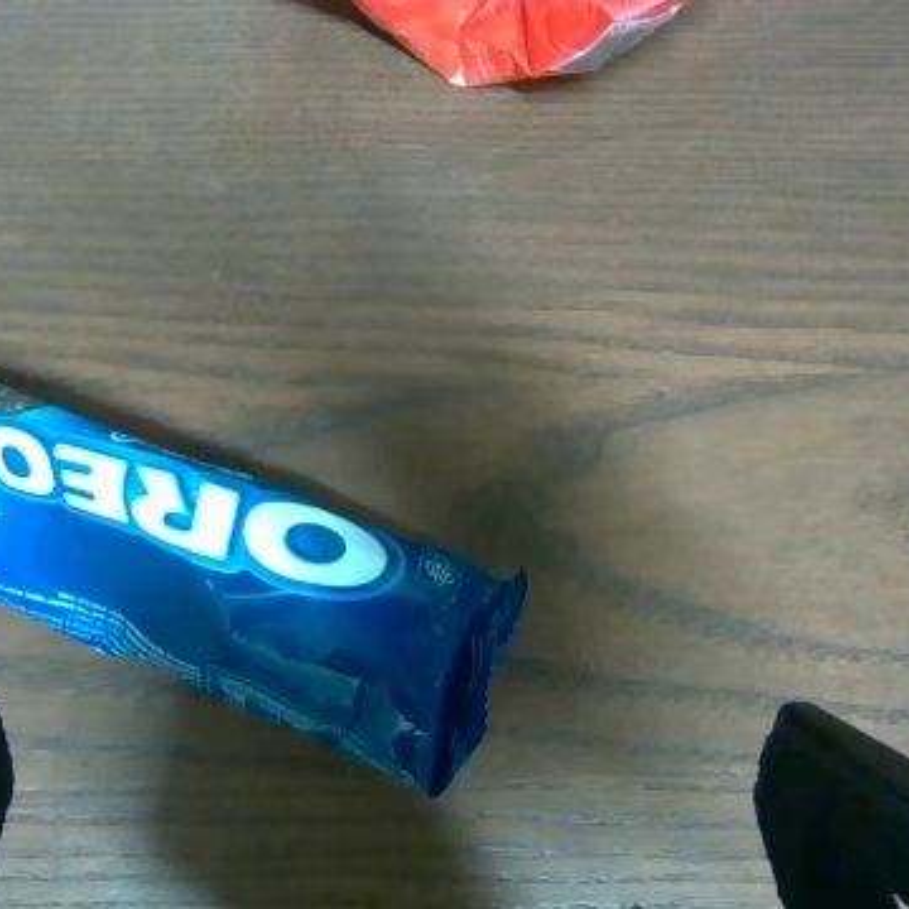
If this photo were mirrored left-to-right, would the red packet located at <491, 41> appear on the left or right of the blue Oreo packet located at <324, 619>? Left
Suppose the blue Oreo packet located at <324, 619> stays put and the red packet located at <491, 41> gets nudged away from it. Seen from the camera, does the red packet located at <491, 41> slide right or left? Right
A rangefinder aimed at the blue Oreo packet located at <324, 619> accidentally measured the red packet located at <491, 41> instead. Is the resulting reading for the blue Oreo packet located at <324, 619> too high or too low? Too high
